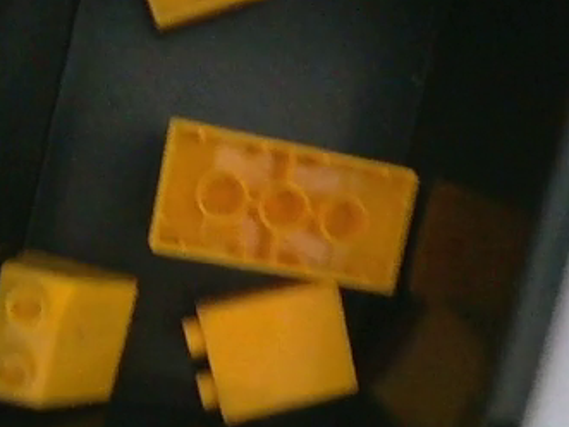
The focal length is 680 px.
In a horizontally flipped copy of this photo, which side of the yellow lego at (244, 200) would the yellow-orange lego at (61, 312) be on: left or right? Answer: Right
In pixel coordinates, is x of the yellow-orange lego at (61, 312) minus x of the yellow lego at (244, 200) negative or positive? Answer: Negative
